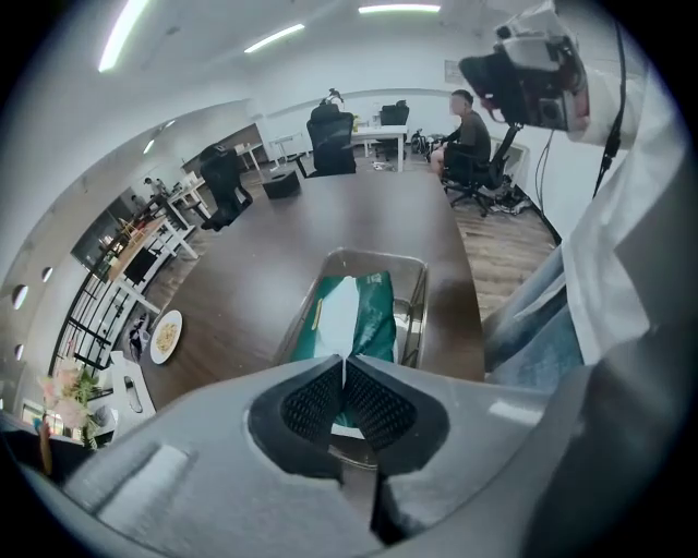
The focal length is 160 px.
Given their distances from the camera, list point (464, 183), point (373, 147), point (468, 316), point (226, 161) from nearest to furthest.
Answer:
point (468, 316), point (226, 161), point (464, 183), point (373, 147)

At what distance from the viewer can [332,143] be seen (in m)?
1.430

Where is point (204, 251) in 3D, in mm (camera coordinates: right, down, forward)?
(-2018, -360, 1922)

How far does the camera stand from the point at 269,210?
576mm

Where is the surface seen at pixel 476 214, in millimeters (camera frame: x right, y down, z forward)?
(1488, -710, 1521)

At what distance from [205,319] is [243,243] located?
0.867 feet

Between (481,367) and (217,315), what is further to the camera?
(217,315)

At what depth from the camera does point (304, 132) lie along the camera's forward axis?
351.4 centimetres

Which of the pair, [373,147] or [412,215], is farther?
[373,147]

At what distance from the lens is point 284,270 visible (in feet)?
1.221

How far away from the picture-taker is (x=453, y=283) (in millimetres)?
270

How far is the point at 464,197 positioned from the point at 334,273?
2.109 m

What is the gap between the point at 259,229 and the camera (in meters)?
0.510

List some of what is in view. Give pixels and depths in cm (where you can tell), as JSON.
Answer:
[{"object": "shallow metal holder", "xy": [417, 292], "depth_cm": 27.7}, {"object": "green tissue pack", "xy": [369, 317]}, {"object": "white tissue", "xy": [337, 311]}]

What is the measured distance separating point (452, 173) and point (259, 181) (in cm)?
400.4

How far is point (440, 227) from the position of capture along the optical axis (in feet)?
1.191

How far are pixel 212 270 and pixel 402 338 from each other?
55.6 centimetres

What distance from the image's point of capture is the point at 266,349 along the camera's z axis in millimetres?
267
